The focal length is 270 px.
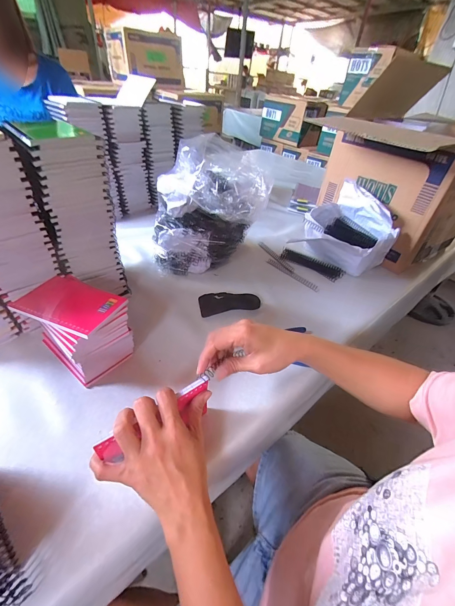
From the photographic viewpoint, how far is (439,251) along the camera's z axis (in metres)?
0.72

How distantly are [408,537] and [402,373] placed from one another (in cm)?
18.8

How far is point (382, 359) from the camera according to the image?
14.06 inches

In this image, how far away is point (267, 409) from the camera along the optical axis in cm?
37.8

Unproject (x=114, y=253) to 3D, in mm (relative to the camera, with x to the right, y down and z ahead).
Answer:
(-203, -88, 482)

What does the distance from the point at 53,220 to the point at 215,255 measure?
0.30 meters

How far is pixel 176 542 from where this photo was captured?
245 mm

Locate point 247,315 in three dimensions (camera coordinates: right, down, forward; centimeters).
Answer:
(3.8, 2.5, 51.3)

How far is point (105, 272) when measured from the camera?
19.37 inches

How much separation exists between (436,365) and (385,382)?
160.8 centimetres

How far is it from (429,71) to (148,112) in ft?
2.23

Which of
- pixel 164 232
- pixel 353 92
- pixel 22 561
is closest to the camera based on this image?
pixel 22 561

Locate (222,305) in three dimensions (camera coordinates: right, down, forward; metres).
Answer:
(-0.009, 0.005, 0.523)

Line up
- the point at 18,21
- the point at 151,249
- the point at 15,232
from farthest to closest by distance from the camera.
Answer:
the point at 18,21
the point at 151,249
the point at 15,232

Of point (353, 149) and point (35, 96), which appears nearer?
point (353, 149)

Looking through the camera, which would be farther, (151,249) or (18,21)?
(18,21)

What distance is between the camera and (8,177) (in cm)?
33.3

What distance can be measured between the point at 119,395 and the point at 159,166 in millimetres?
688

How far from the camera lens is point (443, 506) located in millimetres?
198

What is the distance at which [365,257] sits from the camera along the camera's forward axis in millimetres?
580

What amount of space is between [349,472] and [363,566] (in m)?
0.25

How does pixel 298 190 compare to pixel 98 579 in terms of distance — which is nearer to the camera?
pixel 98 579

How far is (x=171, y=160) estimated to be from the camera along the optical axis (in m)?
0.81
